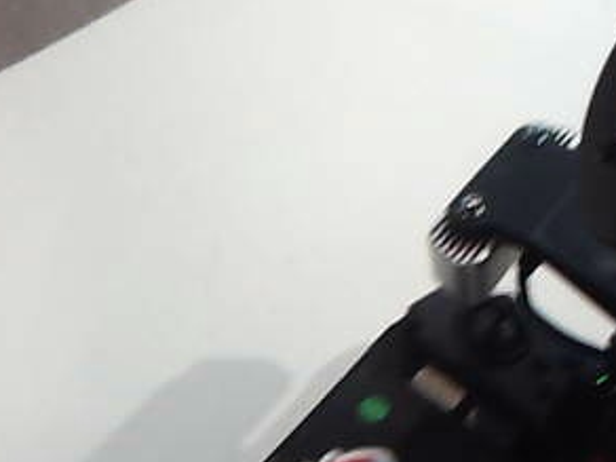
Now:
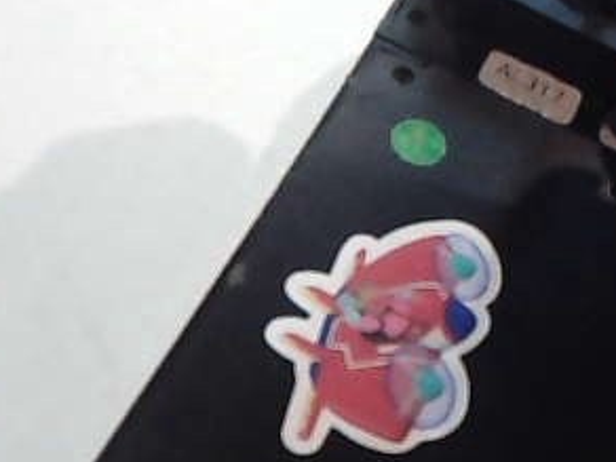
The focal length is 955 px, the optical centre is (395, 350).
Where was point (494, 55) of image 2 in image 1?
[426, 367]
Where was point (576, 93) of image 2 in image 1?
[463, 393]
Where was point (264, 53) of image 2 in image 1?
[327, 338]
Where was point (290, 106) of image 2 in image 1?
[330, 366]
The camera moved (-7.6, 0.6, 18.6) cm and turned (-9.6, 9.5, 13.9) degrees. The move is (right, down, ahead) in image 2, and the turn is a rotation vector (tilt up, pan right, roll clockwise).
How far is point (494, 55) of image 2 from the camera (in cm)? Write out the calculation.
Same point in image 1: (426, 367)
Lens distortion: small
Corrected for the turn = (426, 367) rotated by (9.6, -9.5, -13.9) degrees = (251, 218)
Disparity in x = 251 - 494 = -243 px
Pixels from centre = 251 - 395 = -144 px
Depth = (focal length * move right - pixels from centre * move ahead) / disparity = (955 * (-7.6) - (-144) * 18.6) / (-243) = (-7258 - (-2678.4)) / (-243) = -4579.6 / (-243) = 18.8 cm
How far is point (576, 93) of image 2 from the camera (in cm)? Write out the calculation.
Same point in image 1: (463, 393)
Lens distortion: small
Corrected for the turn = (463, 393) rotated by (9.6, -9.5, -13.9) degrees = (294, 235)
Disparity in x = 294 - 576 = -282 px
Pixels from centre = 294 - 395 = -101 px
Depth = (focal length * move right - pixels from centre * move ahead) / disparity = (955 * (-7.6) - (-101) * 18.6) / (-282) = (-7258 - (-1878.6)) / (-282) = -5379.4 / (-282) = 19.1 cm
